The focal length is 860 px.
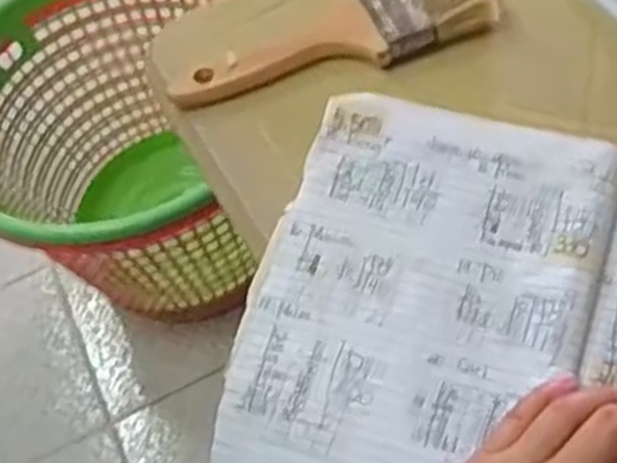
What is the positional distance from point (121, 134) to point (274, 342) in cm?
99.7

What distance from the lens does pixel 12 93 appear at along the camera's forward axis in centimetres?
125.4

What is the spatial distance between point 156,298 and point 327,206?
69.6cm

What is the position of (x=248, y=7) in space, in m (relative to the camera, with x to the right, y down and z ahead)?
(-0.037, -0.153, 0.609)

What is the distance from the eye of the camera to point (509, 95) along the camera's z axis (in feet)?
1.80

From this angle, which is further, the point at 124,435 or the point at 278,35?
the point at 124,435

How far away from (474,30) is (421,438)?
0.905ft

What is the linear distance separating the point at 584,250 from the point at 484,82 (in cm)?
15.5

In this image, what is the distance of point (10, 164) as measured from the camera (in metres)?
1.30

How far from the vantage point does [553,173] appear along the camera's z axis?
47.6 centimetres

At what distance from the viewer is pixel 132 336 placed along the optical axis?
50.59 inches

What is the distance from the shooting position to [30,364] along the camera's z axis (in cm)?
129.8

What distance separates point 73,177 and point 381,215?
97.5cm

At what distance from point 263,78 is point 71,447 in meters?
0.81

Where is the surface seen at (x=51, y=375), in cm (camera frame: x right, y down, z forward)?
(-35.6, 20.6, 128.2)

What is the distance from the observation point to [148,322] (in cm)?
128.6

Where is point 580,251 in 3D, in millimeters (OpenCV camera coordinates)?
(148, 11, 451)

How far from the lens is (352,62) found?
22.31 inches

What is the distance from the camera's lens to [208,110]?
573mm
